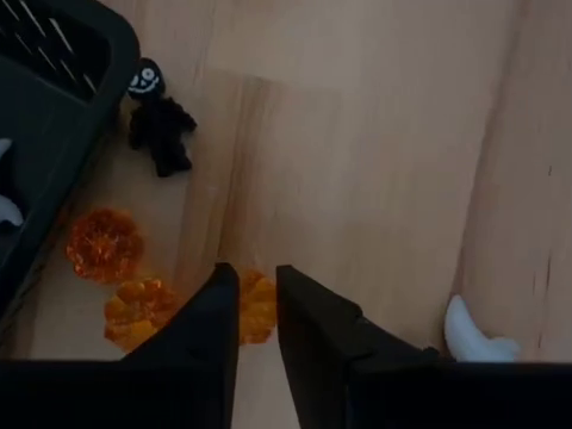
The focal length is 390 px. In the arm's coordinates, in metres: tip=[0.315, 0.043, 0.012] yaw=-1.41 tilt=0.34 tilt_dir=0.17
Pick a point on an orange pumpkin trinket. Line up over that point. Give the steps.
Orange pumpkin trinket: pixel (256, 306)
Going straight down, the gripper lands at: (262, 278)
Error right in the image ≈ -0.002 m
Error up in the image ≈ -0.009 m
Image right, in the arm's axes = (cos(yaw), sin(yaw)) = (cos(-1.41), sin(-1.41)) = (0.160, -0.987)
Image up, in the arm's axes = (-sin(yaw), cos(yaw)) = (0.987, 0.160)
Move = error right * image right + error up * image up = -0.002 * (0.160, -0.987) + (-0.009) * (0.987, 0.160) = (-0.009, 0.001) m
New position = tip + move = (0.315, 0.043) + (-0.009, 0.001) = (0.306, 0.044) m
Length of the move = sqrt((-0.009)^2 + 0.001^2) = 0.009 m
Already lined up (within 0.02 m)? 0.009 < 0.02, so yes
